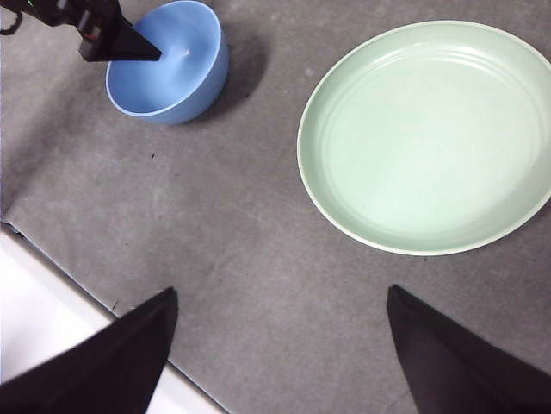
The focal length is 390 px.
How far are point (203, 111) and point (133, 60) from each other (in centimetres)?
10.0

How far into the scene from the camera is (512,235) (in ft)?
0.918

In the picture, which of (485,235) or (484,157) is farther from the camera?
(484,157)

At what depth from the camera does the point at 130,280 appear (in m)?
0.383

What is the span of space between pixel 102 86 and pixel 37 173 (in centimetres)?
13.4

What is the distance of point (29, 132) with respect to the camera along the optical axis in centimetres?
51.2

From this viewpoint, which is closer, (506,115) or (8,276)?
(506,115)

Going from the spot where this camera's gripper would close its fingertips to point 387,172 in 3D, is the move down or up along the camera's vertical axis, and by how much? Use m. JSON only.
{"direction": "up", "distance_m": 0.057}

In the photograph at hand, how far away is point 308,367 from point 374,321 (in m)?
0.063

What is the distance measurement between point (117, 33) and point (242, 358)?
324mm

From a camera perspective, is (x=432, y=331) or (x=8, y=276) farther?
(x=8, y=276)

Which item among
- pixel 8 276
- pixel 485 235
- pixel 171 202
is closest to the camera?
pixel 485 235

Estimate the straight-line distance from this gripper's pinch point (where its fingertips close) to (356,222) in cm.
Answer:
19.9

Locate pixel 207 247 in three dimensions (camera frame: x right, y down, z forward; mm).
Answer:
(-71, 39, 366)

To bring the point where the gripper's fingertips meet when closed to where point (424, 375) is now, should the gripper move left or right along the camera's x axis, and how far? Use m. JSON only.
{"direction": "right", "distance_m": 0.034}

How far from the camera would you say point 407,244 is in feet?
0.949

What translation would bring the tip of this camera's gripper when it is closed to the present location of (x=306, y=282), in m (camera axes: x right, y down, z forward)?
(0.019, 0.034, 0.200)

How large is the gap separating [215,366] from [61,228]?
0.810 feet

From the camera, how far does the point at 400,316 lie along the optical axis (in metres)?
0.109

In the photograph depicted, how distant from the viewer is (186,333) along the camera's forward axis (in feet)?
1.132

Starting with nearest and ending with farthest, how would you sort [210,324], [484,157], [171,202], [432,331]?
1. [432,331]
2. [484,157]
3. [210,324]
4. [171,202]

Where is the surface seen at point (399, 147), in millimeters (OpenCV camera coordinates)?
(99, -49, 330)

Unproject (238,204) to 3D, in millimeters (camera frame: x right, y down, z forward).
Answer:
(-41, -1, 368)

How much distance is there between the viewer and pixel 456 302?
0.280 meters

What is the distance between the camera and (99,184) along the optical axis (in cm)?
44.0

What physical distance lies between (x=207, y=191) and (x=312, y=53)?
175 millimetres

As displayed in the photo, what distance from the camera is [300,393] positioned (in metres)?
0.296
